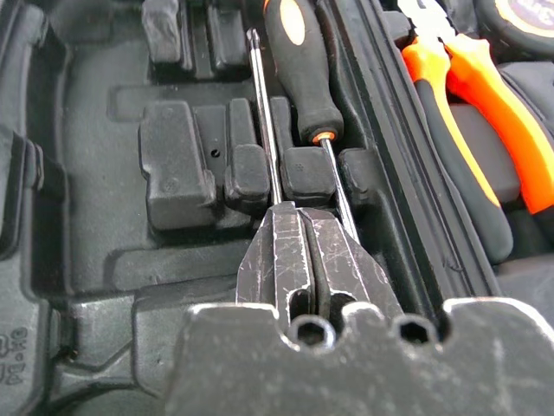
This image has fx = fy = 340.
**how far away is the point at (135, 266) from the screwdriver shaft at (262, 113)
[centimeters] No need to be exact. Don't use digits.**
seven centimetres

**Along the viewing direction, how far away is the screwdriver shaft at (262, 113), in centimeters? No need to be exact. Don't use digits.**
thirteen centimetres

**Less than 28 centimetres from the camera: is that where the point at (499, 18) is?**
yes

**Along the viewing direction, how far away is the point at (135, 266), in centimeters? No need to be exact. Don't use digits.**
twelve centimetres

